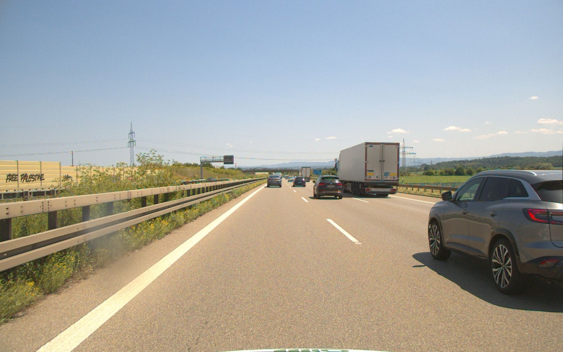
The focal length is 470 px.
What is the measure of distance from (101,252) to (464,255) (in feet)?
20.5

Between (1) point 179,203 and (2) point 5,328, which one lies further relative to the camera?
(1) point 179,203

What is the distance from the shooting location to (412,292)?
21.0 ft

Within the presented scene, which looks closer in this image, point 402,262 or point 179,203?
point 402,262

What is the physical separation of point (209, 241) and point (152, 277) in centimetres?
418

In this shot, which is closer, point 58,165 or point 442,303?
point 442,303

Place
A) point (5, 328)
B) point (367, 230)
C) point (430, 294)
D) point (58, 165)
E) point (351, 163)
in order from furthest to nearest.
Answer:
1. point (58, 165)
2. point (351, 163)
3. point (367, 230)
4. point (430, 294)
5. point (5, 328)

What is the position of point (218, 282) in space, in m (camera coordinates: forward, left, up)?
(6.98, 1.01, -1.53)

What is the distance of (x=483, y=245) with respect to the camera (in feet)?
23.2

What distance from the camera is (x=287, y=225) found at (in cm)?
1489

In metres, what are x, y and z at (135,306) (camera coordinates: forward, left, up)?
(5.63, 1.79, -1.51)

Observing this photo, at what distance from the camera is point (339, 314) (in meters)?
5.42

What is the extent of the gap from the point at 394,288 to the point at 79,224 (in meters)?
5.67

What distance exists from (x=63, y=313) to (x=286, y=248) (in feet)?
17.7

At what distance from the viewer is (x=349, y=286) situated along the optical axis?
6.75m

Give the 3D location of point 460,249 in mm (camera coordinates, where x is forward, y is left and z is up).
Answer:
(7879, -2906, -1207)

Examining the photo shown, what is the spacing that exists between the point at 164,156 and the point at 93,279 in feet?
30.0

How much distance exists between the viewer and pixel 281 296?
6.14 meters

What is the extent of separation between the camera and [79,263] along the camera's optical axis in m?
7.26

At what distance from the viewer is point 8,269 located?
5.39 meters

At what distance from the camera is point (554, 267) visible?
208 inches

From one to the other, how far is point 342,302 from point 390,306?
1.88ft

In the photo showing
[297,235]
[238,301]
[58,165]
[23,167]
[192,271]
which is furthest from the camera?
[58,165]
